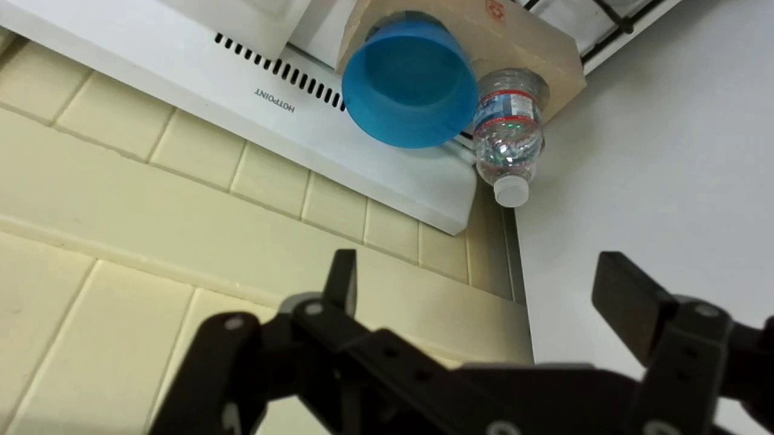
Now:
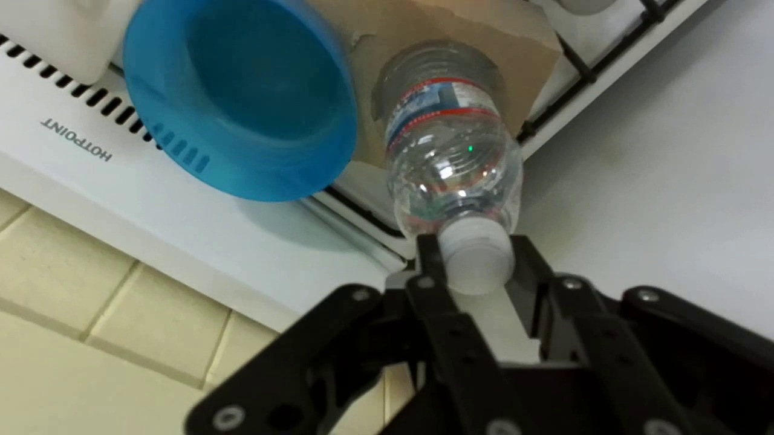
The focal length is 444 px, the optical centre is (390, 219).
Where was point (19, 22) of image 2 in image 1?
[228, 22]
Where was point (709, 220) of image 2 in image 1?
[699, 137]
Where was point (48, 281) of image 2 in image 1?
[273, 189]
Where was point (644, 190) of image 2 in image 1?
[662, 109]
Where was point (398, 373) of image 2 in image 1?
[473, 233]
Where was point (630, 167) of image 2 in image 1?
[656, 88]
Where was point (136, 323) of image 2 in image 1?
[321, 210]
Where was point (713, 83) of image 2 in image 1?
[729, 24]
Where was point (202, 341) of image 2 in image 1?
[356, 218]
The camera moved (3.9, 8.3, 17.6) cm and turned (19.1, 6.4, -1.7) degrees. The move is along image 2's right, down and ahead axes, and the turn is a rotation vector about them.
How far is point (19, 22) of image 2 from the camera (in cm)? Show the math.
Match in image 1: (228, 22)
Lens distortion: small
Without the rotation = (228, 22) rotated by (-19.1, -6.4, 1.7) degrees = (190, 172)
Parallax in x = 190 − 19 = 171 px
Pixels from centre = 190 − 390 = -200 px
Depth = (focal length × move right − pixels from centre × move ahead) / parallax = (444 × 3.9 − (-200) × 17.6) / 171 = (1731.6 − (-3520)) / 171 = 5251.6 / 171 = 30.7 cm
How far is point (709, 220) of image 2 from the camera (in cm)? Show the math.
Match in image 1: (699, 137)
Lens distortion: small
Without the rotation = (699, 137) rotated by (-19.1, -6.4, 1.7) degrees = (630, 295)
Parallax in x = 630 − 709 = -79 px
Pixels from centre = 630 − 390 = 240 px
Depth = (focal length × move right − pixels from centre × move ahead) / parallax = (444 × 3.9 − 240 × 17.6) / (-79) = (1731.6 − 4224) / (-79) = -2492.4 / (-79) = 31.5 cm
